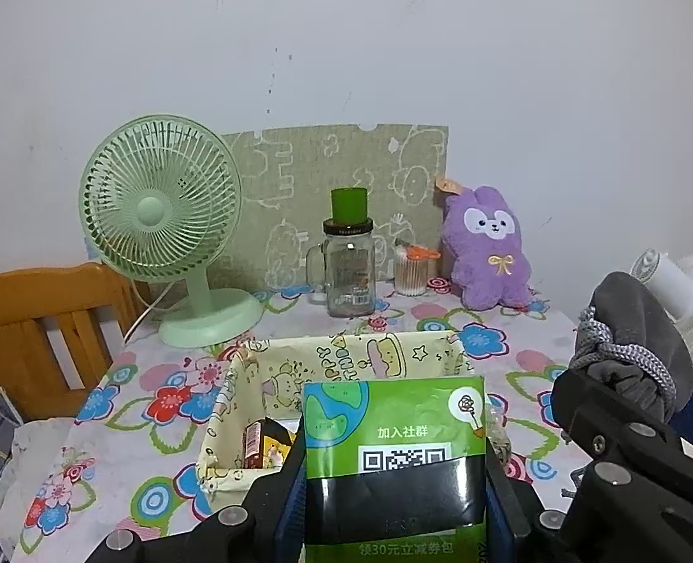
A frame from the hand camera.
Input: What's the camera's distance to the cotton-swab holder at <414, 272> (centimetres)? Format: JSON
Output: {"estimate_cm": 64.1}
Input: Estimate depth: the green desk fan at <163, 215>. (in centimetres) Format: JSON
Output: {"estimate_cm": 42.4}
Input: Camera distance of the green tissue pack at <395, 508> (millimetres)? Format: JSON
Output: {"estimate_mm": 81}
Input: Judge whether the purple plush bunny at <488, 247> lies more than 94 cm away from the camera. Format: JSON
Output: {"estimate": false}
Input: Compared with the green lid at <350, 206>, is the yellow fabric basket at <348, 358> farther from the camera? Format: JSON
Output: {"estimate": false}
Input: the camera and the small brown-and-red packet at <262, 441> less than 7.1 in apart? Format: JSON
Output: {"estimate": false}
